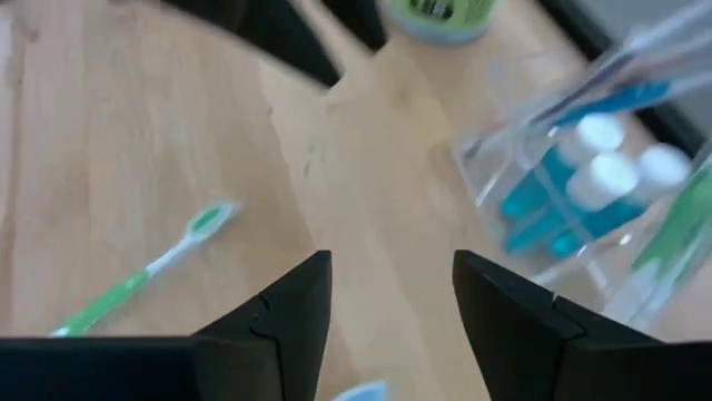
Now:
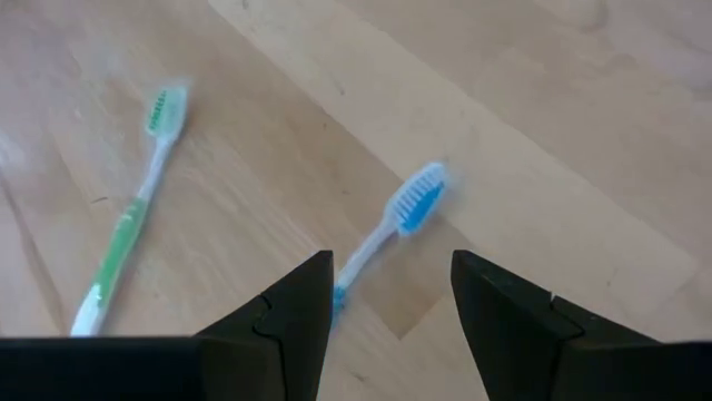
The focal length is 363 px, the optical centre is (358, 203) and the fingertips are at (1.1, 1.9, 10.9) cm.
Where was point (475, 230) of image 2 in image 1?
out of view
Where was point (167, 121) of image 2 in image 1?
[207, 228]
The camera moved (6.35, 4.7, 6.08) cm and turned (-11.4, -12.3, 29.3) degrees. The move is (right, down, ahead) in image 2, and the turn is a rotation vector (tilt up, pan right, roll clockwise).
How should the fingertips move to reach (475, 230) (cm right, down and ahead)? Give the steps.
In image 1: out of view, so can't triangulate
Depth ≈ 14.4 cm
Right of the camera = (x - centre x) · depth / focal length = (475 - 358) · 14.4 / 363 = 4.6 cm
Down from the camera = (y - centre y) · depth / focal length = (230 - 203) · 14.4 / 363 = 1.1 cm
From the fingertips = (right, down, depth) - fingertips = (4.6, 1.1, 14.4) - (1.1, 1.9, 10.9) = (3.5, -0.8, 3.5) cm
Between the fingers? no
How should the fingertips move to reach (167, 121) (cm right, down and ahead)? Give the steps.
In image 1: (207, 228)
Lens distortion: small
Corrected for the turn = (207, 228) rotated by (11.4, 12.3, -29.3) degrees = (302, 206)
Disparity in x = 302 - 167 = 135 px
Pixels from centre = 302 - 358 = -56 px
Depth = (focal length · move right - pixels from centre · move ahead) / disparity = (363 · 6.35 - (-56) · 6.08) / 135 = (2305.05 - (-340.48)) / 135 = 2645.53 / 135 = 19.6 cm
Right of the camera = (x - centre x) · depth / focal length = (167 - 358) · 19.6 / 363 = -10.3 cm
Down from the camera = (y - centre y) · depth / focal length = (121 - 203) · 19.6 / 363 = -4.4 cm
From the fingertips = (right, down, depth) - fingertips = (-10.3, -4.4, 19.6) - (1.1, 1.9, 10.9) = (-11.4, -6.3, 8.7) cm
Between the fingers? no
